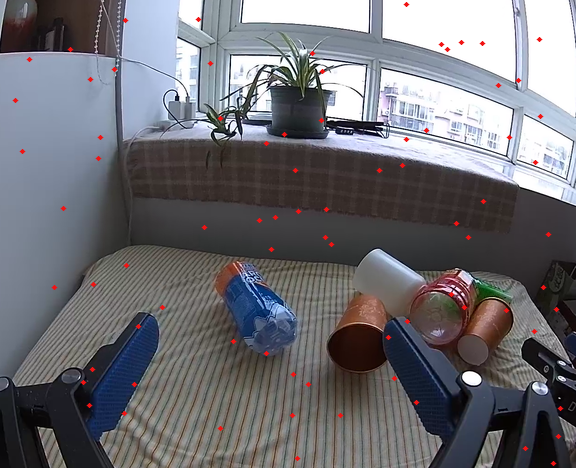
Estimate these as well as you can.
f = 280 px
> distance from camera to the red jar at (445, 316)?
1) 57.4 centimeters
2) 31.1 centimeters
2) 31.1 centimeters
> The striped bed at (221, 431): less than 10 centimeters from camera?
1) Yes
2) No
2) No
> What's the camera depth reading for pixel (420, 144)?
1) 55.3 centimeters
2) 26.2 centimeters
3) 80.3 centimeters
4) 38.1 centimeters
3) 80.3 centimeters
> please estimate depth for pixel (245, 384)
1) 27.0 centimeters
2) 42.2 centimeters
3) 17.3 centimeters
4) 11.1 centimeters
1) 27.0 centimeters
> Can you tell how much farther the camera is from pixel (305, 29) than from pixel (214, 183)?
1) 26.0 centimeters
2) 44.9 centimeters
2) 44.9 centimeters
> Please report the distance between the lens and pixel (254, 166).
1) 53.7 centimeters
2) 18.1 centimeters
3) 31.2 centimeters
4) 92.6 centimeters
1) 53.7 centimeters
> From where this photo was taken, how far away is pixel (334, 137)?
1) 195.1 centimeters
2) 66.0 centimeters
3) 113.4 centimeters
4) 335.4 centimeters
2) 66.0 centimeters
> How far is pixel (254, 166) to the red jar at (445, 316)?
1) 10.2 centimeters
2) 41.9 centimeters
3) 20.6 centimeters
2) 41.9 centimeters
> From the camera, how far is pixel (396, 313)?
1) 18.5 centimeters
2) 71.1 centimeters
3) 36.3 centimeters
3) 36.3 centimeters
